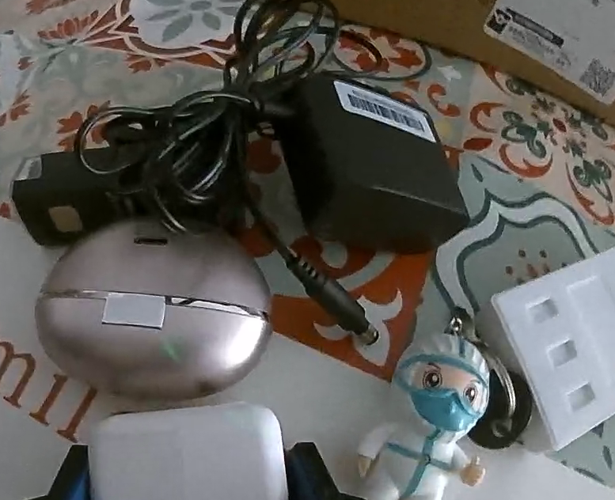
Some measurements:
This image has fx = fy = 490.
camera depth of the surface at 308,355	13.9cm
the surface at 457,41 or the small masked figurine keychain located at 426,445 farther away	the surface at 457,41
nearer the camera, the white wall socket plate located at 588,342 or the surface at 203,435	the surface at 203,435
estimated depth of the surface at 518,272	16.3cm
